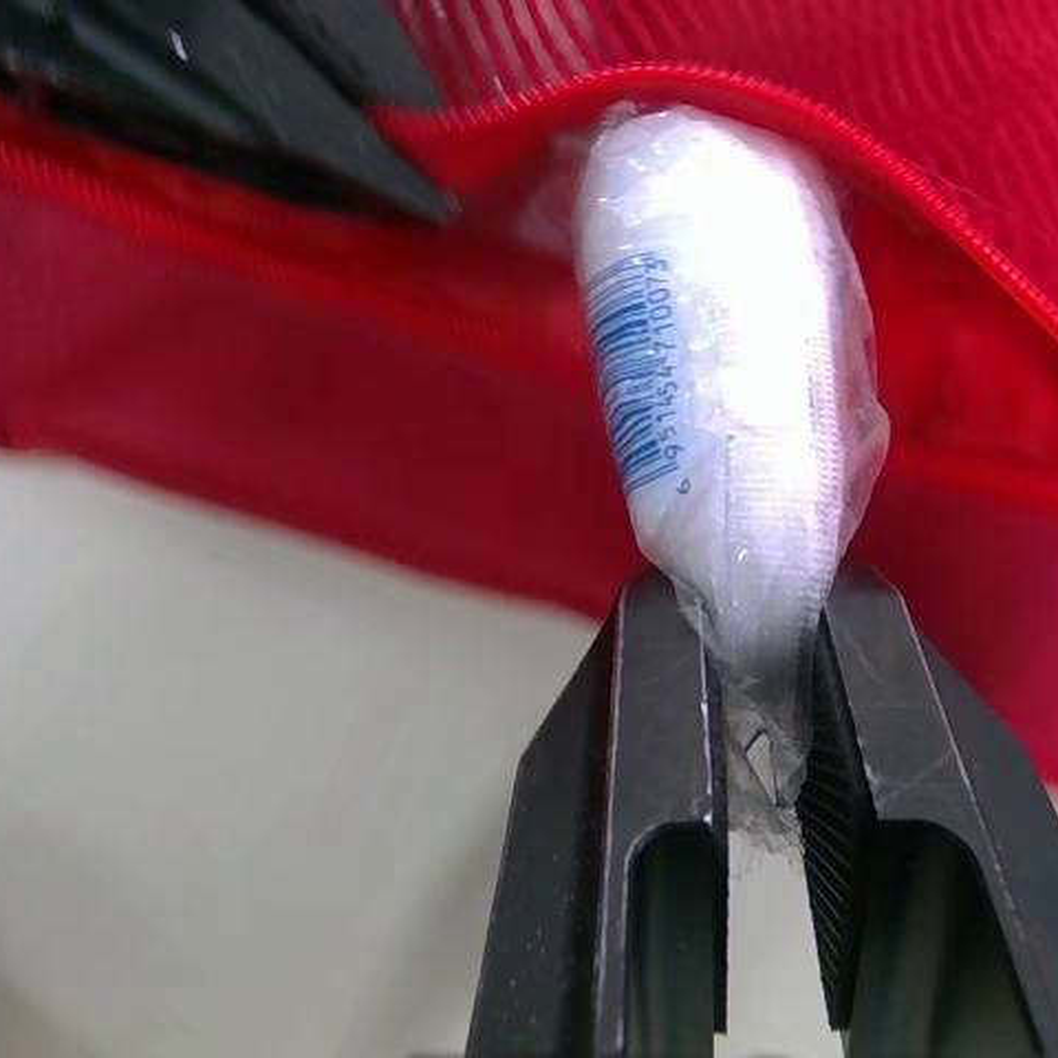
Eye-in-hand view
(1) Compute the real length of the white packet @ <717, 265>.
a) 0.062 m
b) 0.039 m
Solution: a
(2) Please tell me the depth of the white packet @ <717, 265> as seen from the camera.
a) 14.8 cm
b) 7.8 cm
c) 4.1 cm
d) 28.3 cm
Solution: b
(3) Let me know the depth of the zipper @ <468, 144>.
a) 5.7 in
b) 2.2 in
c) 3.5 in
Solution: c
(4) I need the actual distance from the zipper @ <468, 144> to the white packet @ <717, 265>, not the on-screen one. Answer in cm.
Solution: 3.2 cm
